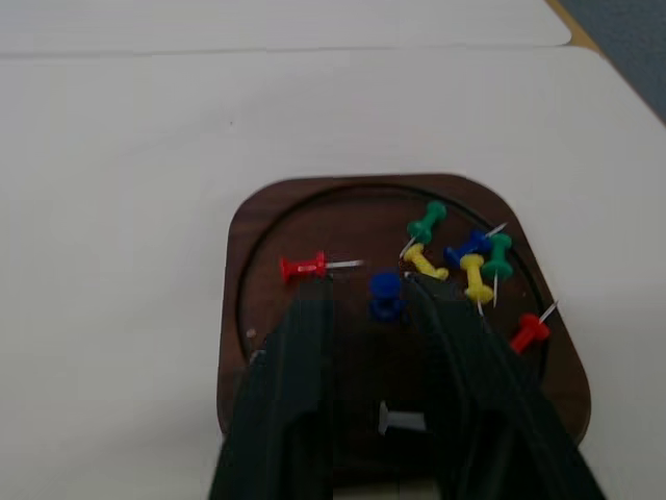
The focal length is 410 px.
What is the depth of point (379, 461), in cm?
8.3
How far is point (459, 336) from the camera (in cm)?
6.9
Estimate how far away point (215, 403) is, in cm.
11.0
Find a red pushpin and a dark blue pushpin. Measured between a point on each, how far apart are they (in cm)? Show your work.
Red pushpin: at (533, 328), depth ~ 12.1 cm
Dark blue pushpin: at (387, 307), depth ~ 11.7 cm
Offset in the image plane ~ 4.4 cm
Depth offset = 12.1 - 11.7 = 0.4 cm
Straight-line distance = sqrt(offset in the image plane**2 + depth offset**2) = sqrt(4.4**2 + 0.4**2) = 4.4 cm
